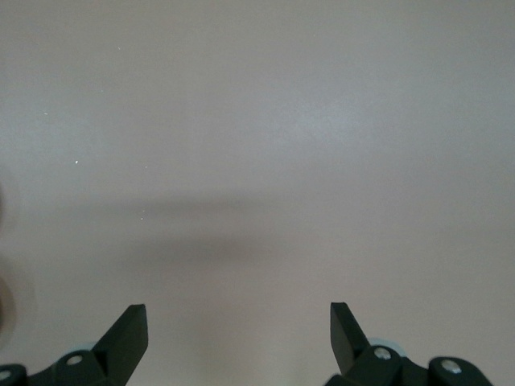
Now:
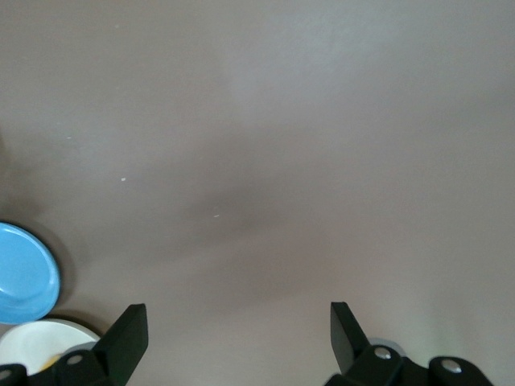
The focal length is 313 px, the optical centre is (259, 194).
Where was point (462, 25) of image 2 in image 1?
[367, 138]
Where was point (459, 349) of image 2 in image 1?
out of view
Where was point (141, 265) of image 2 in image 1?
[61, 240]
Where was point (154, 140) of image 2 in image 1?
[114, 140]
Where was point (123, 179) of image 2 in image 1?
[76, 162]
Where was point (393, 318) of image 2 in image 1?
[263, 361]
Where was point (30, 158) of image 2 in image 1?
[6, 118]
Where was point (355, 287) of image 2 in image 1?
[237, 320]
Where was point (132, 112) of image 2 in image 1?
[105, 112]
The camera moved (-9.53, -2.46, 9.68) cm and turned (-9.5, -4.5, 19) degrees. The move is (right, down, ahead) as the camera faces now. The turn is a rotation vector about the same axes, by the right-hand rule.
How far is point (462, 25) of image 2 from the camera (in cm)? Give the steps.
Same point in image 1: (367, 138)
Lens distortion: small
With the camera's turn undone = (367, 138) rotated by (9.5, 4.5, -19) degrees = (366, 41)
Parallax in x = 366 - 462 = -96 px
Pixels from centre = 366 - 259 = 107 px
Depth = (focal length * move right - pixels from centre * move ahead) / parallax = (313 * (-9.53) - 107 * 9.68) / (-96) = (-2982.89 - 1035.76) / (-96) = -4018.65 / (-96) = 41.9 cm
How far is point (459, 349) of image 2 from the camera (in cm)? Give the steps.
Same point in image 1: out of view, so can't triangulate
Estimated depth ~ 57.2 cm
